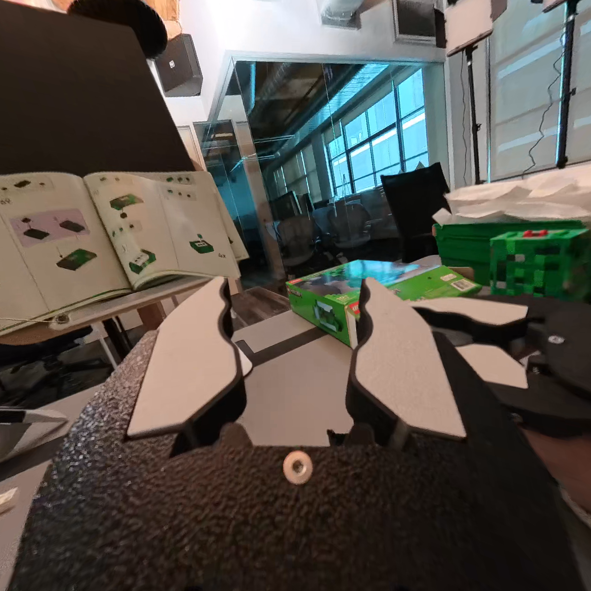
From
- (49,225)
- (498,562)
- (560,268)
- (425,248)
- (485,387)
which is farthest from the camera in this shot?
(425,248)

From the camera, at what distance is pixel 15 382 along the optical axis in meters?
2.27

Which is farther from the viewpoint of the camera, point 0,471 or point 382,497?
point 0,471

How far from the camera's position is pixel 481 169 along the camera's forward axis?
3.59 m

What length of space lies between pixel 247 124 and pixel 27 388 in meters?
3.84

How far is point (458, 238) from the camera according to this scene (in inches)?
20.84

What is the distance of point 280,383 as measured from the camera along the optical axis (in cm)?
35.7

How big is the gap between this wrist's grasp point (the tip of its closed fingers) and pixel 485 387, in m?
0.10

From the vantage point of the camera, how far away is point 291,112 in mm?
4621

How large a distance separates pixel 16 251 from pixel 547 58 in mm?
4729

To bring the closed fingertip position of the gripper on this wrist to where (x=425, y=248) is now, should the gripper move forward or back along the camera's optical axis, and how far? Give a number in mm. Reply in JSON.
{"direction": "forward", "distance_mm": 971}

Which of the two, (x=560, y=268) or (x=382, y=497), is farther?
(x=560, y=268)

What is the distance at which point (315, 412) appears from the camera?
0.952 feet

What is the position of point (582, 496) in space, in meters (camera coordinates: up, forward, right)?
(-0.108, 0.132, 0.153)

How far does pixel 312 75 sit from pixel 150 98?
4487mm

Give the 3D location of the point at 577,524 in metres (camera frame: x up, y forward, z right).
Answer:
(-0.141, 0.153, 0.174)

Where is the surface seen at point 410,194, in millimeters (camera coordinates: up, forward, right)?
(530, 1303, 604)

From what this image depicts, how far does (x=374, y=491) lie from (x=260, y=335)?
1.632 feet

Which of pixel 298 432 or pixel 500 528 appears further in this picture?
pixel 298 432

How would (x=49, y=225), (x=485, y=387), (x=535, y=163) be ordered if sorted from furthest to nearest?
1. (x=535, y=163)
2. (x=49, y=225)
3. (x=485, y=387)

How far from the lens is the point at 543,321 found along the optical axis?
0.16m

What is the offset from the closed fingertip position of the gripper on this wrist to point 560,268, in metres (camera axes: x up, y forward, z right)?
(0.016, 0.085, 0.245)

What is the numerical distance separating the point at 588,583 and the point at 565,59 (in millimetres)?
2129

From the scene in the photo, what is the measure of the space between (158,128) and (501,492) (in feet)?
1.85

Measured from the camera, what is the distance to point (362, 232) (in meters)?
3.64

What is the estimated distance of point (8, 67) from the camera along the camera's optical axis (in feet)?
1.08

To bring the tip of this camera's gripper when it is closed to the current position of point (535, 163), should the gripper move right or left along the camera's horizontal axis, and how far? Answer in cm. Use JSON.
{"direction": "right", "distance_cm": 301.1}
